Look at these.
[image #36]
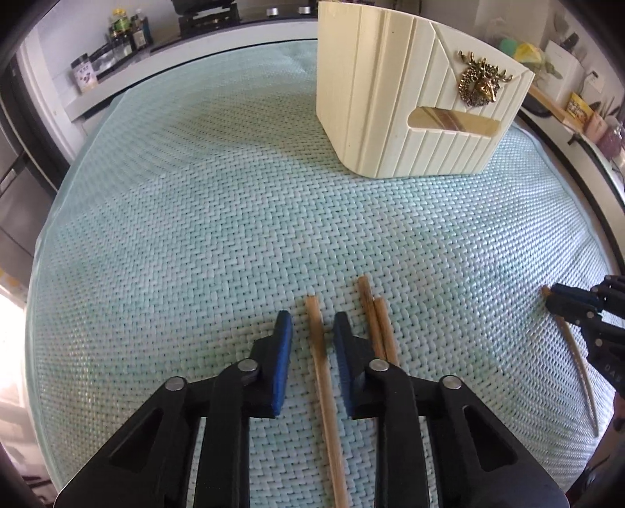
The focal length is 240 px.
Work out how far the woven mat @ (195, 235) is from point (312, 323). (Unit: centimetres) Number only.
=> 9.6
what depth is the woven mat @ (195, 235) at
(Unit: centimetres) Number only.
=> 14.9
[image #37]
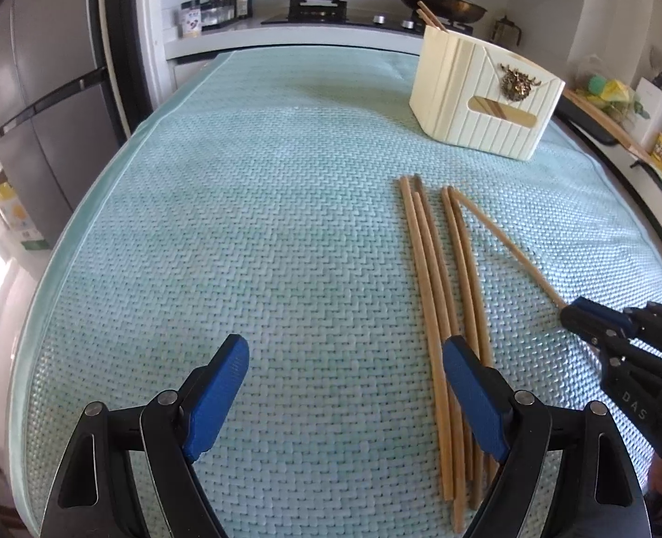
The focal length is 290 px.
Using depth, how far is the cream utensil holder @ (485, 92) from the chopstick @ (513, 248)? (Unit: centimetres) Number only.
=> 17.0
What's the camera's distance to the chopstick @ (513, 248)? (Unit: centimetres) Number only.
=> 19.0
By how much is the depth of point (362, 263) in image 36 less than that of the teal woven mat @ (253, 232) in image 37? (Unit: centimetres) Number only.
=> 4.8
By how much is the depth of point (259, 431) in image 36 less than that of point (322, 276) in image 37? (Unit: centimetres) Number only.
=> 7.3
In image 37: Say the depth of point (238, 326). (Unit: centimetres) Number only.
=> 14.8
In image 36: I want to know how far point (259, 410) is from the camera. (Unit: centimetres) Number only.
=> 6.0
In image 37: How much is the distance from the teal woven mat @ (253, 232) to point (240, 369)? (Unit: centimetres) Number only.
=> 10.5
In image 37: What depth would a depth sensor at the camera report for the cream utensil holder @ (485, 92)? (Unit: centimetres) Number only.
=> 22.3
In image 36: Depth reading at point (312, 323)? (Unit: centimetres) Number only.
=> 12.3
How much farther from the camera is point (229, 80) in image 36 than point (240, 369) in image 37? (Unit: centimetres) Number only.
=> 16.6
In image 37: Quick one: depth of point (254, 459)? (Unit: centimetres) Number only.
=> 10.8
